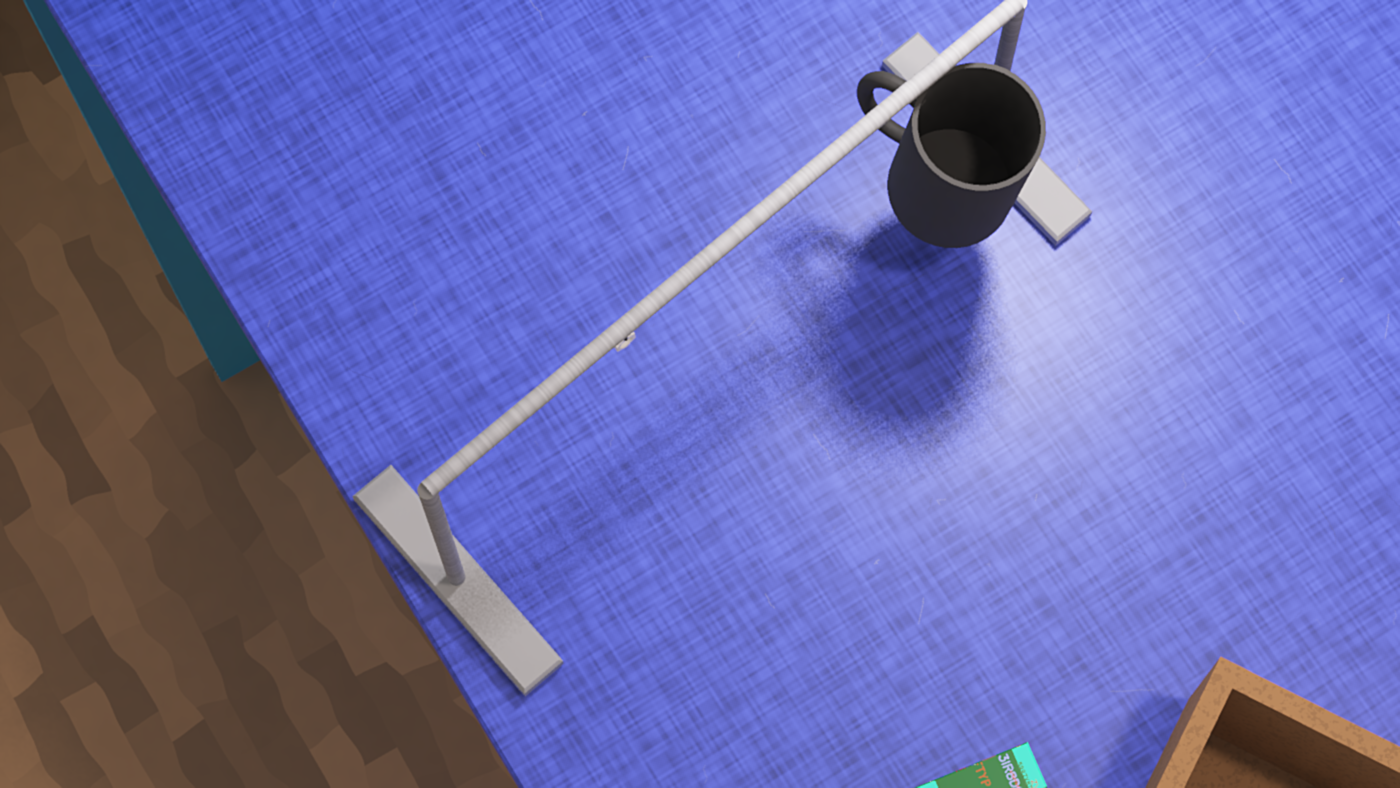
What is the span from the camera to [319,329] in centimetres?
188.4

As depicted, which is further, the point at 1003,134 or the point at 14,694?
the point at 14,694

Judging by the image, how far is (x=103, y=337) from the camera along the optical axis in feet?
9.18

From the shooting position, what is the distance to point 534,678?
180.8 cm

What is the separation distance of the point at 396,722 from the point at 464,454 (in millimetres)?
1096

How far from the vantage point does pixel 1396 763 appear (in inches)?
66.24

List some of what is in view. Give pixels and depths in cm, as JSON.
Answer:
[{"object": "mug", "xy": [964, 142], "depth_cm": 182.4}]

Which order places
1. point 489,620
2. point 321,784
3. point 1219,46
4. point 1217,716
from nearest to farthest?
1. point 1217,716
2. point 489,620
3. point 1219,46
4. point 321,784

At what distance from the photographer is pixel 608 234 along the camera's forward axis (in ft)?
6.24

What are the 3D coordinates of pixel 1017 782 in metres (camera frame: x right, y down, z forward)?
(0.176, 0.215, 1.700)

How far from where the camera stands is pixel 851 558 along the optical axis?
1841mm

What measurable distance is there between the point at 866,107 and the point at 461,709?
1060mm

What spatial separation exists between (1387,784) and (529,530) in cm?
52.2

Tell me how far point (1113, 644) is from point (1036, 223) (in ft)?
0.88

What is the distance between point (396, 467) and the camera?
185.8 cm

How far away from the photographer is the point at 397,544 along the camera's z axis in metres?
1.83

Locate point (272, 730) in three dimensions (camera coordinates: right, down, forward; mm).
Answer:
(-375, 295, 2691)

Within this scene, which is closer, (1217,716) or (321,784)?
(1217,716)
